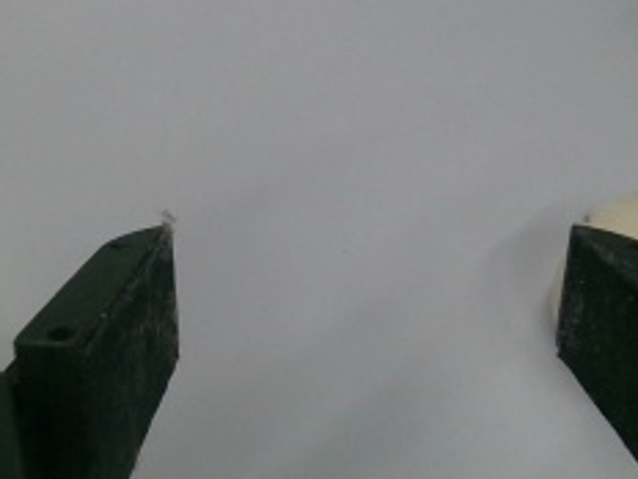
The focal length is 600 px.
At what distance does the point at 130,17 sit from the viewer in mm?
293

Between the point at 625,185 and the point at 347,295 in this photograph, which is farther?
the point at 625,185

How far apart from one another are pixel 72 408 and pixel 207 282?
5.19 inches

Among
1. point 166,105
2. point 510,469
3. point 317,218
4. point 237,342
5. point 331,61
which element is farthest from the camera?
point 331,61

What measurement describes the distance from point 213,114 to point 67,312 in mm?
189

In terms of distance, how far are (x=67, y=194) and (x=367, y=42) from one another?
0.15 metres

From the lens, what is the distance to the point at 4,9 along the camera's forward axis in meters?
0.29

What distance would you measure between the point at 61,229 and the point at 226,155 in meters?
0.07

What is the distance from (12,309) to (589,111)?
0.790 feet

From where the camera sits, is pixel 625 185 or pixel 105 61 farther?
pixel 105 61

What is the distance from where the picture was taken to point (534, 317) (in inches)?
7.68

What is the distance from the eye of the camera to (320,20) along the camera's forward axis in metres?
0.30

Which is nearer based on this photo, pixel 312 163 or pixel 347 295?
pixel 347 295

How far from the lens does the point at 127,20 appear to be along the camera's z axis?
0.29m

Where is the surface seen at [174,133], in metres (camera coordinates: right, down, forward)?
(-0.059, -0.043, 0.243)

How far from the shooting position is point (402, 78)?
271 millimetres

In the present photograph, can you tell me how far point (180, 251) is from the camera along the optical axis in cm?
20.6

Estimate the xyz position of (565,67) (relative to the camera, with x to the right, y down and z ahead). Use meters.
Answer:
(0.115, -0.080, 0.279)

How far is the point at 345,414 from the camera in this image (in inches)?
6.80

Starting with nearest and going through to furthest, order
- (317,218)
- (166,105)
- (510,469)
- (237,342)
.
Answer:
(510,469)
(237,342)
(317,218)
(166,105)

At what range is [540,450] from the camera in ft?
0.55

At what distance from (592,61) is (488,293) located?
0.493 feet

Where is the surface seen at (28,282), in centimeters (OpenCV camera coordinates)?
(-9.7, 1.4, 19.6)
